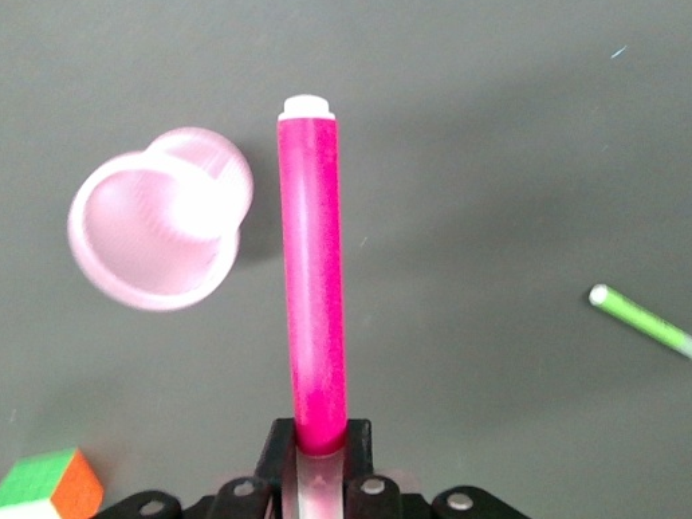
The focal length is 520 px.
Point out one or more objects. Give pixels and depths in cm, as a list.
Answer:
- pink marker [313,284]: 13.5 cm
- pink cup [161,224]: 38.6 cm
- colour cube [40,499]: 42.4 cm

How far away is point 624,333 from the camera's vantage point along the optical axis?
1.473 feet

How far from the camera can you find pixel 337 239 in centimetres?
13.6

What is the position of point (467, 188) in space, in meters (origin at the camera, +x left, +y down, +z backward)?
(-0.091, -0.053, -0.392)

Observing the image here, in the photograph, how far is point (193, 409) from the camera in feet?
1.519

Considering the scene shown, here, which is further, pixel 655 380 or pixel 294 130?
pixel 655 380

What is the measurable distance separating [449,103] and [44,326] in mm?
363

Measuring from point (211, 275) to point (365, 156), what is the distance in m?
0.144

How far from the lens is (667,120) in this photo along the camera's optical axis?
37.7 centimetres

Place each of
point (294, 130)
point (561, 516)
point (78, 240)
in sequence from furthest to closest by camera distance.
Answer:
1. point (561, 516)
2. point (78, 240)
3. point (294, 130)

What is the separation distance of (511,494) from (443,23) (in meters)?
0.447

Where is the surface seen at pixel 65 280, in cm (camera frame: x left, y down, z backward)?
(22.0, 1.7, -40.8)

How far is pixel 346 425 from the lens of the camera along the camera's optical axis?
15.1 centimetres

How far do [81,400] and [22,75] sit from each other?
0.268m

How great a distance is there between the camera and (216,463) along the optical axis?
490mm

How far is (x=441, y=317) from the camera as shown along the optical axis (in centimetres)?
43.5

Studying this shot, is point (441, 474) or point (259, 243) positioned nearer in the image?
point (259, 243)

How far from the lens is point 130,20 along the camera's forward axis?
0.338 m
